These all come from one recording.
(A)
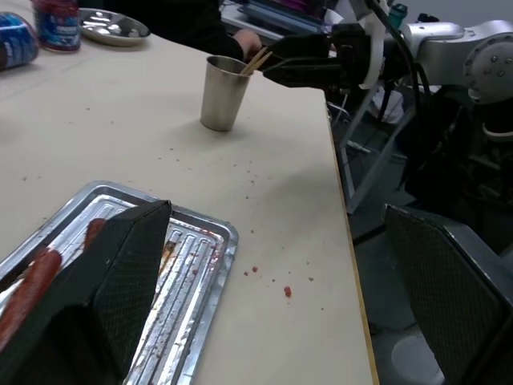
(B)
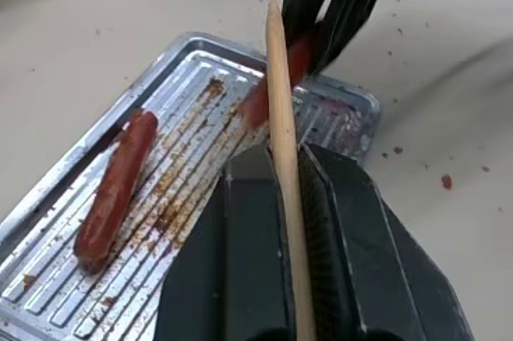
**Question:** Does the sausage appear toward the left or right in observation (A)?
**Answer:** left

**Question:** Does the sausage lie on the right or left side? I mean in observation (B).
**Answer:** left

